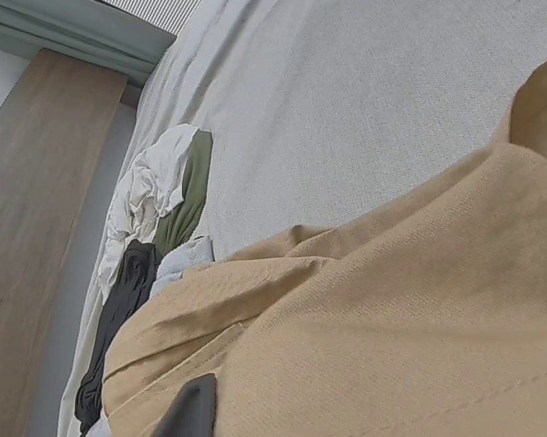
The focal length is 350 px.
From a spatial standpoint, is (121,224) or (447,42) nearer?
(447,42)

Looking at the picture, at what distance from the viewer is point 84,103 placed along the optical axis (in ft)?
3.64

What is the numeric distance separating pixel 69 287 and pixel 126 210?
1.617ft

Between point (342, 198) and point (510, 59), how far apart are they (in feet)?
0.45

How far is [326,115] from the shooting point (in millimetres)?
289

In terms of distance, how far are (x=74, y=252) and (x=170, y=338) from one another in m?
0.91

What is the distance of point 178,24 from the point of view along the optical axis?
119.5 centimetres

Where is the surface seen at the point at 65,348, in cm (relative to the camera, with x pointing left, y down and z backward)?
(53.2, 35.1, -77.6)

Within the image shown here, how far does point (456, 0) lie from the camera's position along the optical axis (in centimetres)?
19.9

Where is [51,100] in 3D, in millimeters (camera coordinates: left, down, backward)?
(782, -421, -1033)

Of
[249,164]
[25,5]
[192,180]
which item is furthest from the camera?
[25,5]

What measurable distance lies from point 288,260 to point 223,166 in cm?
28.7

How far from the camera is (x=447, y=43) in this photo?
201mm

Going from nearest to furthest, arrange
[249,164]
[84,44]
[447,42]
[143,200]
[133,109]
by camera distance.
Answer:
[447,42]
[249,164]
[143,200]
[84,44]
[133,109]

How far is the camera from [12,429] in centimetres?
59.7

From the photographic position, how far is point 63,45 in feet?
3.57

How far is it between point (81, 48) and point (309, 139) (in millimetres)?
1255

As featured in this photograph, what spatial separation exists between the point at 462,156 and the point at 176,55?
3.290 feet

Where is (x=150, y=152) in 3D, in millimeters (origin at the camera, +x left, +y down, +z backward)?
(200, -108, -535)

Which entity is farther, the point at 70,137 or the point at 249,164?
the point at 70,137

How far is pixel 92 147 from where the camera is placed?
3.468ft

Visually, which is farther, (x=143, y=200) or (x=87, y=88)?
(x=87, y=88)

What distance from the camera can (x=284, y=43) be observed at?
38.9cm
